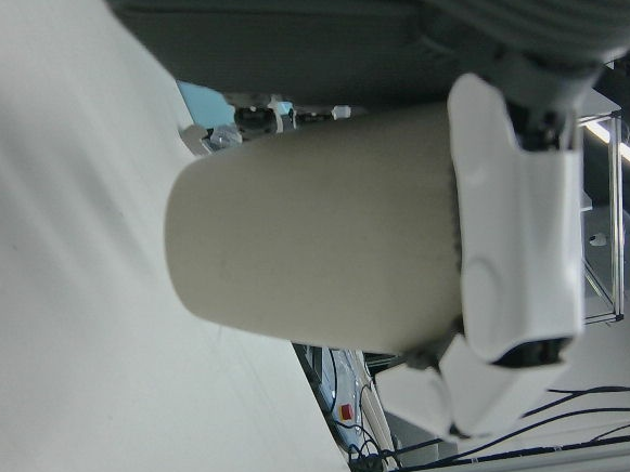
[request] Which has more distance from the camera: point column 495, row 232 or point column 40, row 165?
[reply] point column 40, row 165
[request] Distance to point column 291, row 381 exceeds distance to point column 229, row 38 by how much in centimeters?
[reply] 49.0
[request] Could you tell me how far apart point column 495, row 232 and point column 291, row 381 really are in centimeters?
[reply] 52.5
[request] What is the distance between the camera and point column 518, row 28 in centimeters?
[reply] 6.0
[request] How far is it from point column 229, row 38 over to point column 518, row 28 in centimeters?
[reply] 4.4
